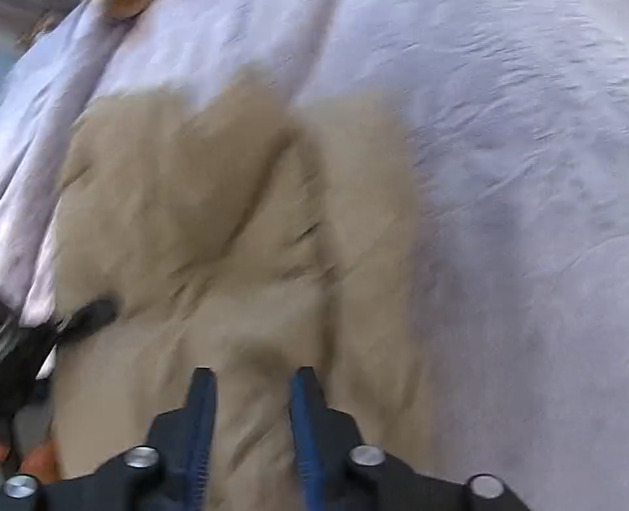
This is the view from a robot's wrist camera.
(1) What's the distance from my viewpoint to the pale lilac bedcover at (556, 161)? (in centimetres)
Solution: It's about 17.9 centimetres away.
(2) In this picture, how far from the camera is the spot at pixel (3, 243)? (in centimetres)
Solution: Maybe 61.5 centimetres.
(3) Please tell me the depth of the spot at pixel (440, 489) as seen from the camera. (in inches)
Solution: Approximately 2.9 inches.
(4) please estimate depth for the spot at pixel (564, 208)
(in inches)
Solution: Somewhere near 6.9 inches.
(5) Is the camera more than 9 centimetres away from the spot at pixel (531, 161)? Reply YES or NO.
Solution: YES
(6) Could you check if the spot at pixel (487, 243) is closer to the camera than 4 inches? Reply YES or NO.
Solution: NO
